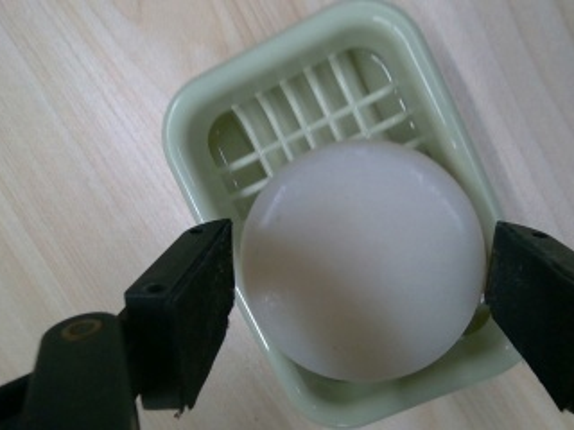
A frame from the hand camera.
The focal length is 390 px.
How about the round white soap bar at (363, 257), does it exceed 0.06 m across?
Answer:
nope
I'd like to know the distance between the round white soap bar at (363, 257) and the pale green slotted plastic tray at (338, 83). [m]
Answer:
0.068 m
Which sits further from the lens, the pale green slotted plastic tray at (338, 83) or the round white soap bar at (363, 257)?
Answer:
the pale green slotted plastic tray
